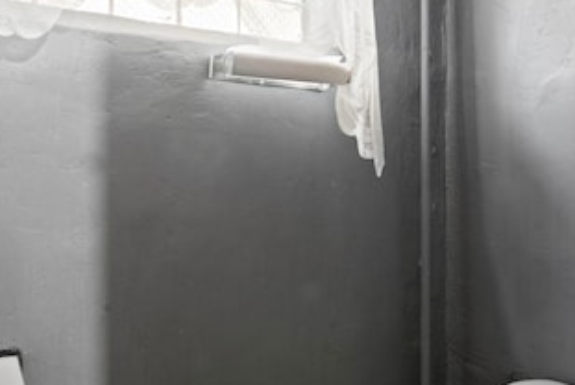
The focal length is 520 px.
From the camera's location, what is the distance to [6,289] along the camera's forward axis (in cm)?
91

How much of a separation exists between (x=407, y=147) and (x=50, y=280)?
37.1 inches

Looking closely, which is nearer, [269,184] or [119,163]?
[119,163]

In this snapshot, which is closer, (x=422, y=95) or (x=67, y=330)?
(x=67, y=330)

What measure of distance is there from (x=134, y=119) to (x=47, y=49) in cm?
21

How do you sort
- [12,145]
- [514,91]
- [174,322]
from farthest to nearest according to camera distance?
1. [514,91]
2. [174,322]
3. [12,145]

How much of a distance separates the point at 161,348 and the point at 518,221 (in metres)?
0.87

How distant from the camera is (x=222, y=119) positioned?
115 centimetres

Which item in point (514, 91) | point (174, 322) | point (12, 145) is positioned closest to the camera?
point (12, 145)

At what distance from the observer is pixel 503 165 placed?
1357 millimetres

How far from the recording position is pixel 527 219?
130cm

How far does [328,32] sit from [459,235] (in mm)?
645

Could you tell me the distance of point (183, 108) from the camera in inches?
43.4

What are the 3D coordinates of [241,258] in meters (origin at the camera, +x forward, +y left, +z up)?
(1.18, 0.11, -0.15)

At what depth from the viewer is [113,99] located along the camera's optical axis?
1.02 metres

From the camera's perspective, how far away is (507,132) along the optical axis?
1.35 m

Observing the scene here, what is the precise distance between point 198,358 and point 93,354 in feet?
0.77

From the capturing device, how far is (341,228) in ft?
4.33

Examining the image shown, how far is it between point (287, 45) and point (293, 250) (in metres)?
0.47

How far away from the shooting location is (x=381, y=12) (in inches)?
54.9

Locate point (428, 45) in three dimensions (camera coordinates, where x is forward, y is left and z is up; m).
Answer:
(1.45, -0.35, 0.38)

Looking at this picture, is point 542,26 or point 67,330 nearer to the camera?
point 67,330

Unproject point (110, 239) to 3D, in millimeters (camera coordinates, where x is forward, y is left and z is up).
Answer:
(1012, 360, -95)
